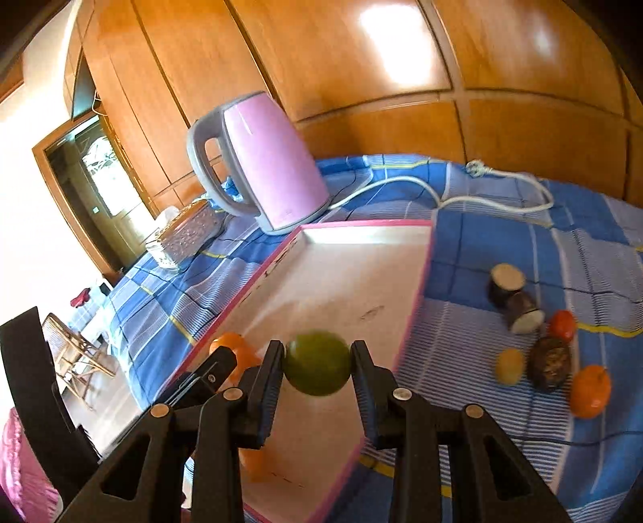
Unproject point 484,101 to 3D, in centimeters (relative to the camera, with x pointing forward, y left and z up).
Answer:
(25.8, -28.1, 30.0)

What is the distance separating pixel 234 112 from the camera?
28.5 cm

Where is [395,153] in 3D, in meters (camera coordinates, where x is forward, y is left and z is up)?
(0.425, -0.156, 0.252)

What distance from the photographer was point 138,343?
33.4 cm

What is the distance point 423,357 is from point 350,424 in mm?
75

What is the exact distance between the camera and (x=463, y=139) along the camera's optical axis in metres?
0.334

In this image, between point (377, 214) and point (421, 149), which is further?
point (421, 149)

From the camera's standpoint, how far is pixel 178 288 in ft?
1.403

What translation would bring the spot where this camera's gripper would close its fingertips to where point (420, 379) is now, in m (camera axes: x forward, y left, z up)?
(0.029, -0.074, -0.036)

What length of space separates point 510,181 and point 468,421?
0.391 metres

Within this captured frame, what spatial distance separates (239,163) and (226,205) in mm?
67

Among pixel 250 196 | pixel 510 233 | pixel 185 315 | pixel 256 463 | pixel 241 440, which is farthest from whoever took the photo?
pixel 250 196

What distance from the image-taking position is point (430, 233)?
225mm

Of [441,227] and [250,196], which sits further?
[250,196]

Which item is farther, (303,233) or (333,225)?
(303,233)

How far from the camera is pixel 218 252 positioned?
47.7cm

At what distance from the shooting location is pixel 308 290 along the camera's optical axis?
27.4 cm

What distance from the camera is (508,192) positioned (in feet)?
0.866

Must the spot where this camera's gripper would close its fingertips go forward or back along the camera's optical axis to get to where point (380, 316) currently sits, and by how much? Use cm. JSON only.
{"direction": "forward", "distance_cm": 8.3}

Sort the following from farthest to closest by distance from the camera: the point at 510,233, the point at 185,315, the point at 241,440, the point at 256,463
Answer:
1. the point at 185,315
2. the point at 510,233
3. the point at 256,463
4. the point at 241,440

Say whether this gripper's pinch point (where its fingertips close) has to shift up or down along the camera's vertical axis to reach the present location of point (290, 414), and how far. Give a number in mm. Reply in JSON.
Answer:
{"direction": "down", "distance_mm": 67}

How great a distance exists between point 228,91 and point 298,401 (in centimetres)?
68.9

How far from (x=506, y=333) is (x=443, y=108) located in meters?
0.385

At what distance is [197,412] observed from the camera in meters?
0.070

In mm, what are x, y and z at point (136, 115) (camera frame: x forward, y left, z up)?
(681, 790, 723)

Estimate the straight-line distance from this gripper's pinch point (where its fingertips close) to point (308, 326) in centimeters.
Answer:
10.5

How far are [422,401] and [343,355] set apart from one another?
43 millimetres
